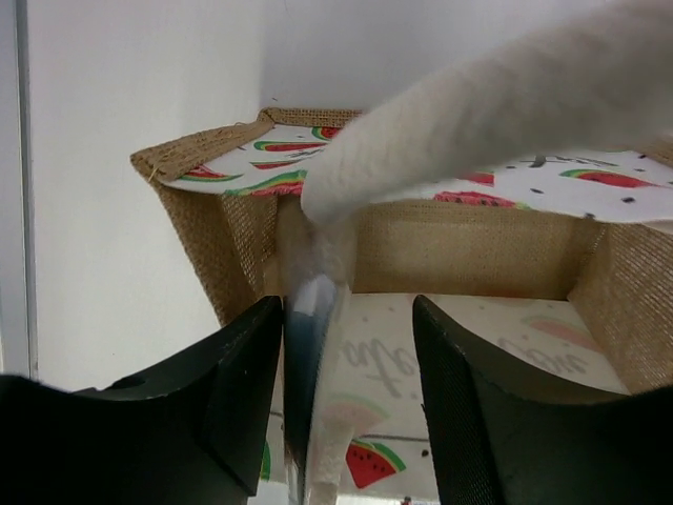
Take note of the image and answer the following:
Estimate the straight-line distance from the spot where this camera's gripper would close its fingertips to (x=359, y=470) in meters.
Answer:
0.079

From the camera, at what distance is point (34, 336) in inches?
13.04

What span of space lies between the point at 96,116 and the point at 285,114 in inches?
4.93

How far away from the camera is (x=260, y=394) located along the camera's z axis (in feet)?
0.370

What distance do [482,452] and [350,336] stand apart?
0.536ft

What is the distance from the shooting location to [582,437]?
0.150ft

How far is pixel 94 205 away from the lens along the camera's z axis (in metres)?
0.286

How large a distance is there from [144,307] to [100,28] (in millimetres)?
190

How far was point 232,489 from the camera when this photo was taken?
90 mm

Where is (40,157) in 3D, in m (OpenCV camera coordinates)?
(-0.205, -0.065, 0.276)

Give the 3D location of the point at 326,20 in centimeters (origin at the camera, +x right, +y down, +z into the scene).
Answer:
(-0.9, -13.5, 23.6)

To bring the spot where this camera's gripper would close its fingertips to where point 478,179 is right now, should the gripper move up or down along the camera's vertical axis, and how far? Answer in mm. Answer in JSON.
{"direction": "up", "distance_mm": 42}

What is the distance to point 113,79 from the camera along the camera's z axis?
0.836 feet

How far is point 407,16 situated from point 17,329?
1.235 ft

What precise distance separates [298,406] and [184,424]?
0.072 m

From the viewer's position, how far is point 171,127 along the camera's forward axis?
0.263 meters

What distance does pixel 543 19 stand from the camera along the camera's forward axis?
0.228 metres

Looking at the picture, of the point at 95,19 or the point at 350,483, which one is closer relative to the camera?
the point at 350,483

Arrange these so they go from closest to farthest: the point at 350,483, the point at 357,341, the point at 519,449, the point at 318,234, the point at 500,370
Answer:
the point at 519,449
the point at 500,370
the point at 318,234
the point at 350,483
the point at 357,341

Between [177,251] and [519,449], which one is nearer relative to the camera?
[519,449]

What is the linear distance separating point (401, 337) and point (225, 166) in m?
0.147

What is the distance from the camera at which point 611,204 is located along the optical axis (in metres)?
0.118

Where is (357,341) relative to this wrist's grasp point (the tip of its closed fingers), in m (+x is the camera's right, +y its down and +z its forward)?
(0.008, 0.030, 0.082)

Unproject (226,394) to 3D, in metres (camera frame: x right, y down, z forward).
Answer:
(-0.024, 0.029, 0.085)

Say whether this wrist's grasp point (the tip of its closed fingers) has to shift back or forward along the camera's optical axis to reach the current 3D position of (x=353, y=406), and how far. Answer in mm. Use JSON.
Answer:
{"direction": "forward", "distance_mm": 49}

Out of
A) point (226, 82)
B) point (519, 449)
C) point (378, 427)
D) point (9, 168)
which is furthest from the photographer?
point (9, 168)

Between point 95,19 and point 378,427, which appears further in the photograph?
point 95,19
